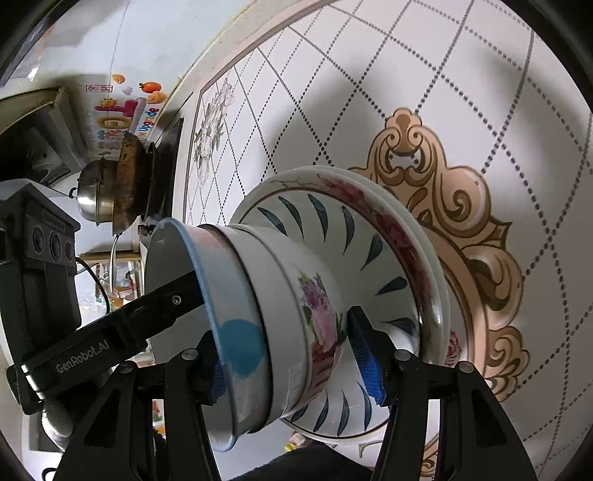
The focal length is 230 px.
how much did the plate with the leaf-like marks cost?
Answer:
can't tell from the photo, since nothing shows its price.
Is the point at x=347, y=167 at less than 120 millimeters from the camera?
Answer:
Nope
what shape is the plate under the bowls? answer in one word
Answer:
round
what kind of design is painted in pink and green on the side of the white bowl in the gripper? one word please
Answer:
floral
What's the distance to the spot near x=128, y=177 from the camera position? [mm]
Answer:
417 millimeters
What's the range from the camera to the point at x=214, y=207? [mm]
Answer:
308 millimeters
